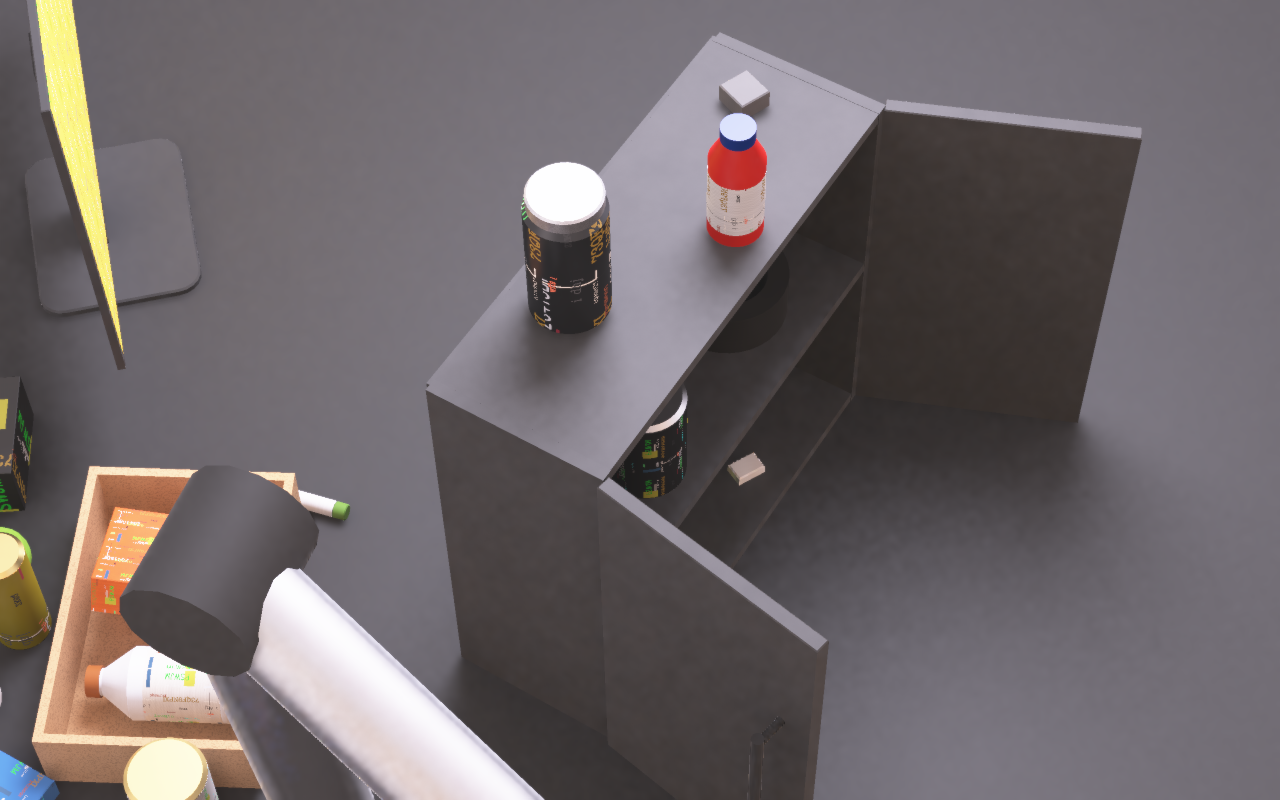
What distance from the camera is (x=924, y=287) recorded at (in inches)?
95.12

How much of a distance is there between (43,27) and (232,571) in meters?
0.71

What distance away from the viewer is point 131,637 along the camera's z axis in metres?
2.42

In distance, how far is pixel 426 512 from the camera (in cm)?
250.0

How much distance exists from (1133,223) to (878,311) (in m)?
0.40

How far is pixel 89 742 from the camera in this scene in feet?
7.45

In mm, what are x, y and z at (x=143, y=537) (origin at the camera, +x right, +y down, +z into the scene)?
(-468, 130, 2378)

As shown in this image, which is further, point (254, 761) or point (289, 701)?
point (254, 761)

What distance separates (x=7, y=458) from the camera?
2.46 metres

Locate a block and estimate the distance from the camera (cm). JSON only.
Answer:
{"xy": [744, 94], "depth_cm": 221.1}

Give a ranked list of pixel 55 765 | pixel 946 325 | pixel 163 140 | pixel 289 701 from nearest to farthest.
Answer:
pixel 289 701, pixel 55 765, pixel 946 325, pixel 163 140

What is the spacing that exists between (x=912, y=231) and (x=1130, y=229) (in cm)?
44.3

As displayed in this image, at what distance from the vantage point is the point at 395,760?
1.77 meters

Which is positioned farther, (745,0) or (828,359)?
(745,0)

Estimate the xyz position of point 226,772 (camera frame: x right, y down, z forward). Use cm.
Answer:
(-37.7, 34.0, 230.1)

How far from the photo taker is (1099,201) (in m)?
2.28

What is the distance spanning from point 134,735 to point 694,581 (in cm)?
65.9

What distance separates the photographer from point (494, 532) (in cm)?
217.2
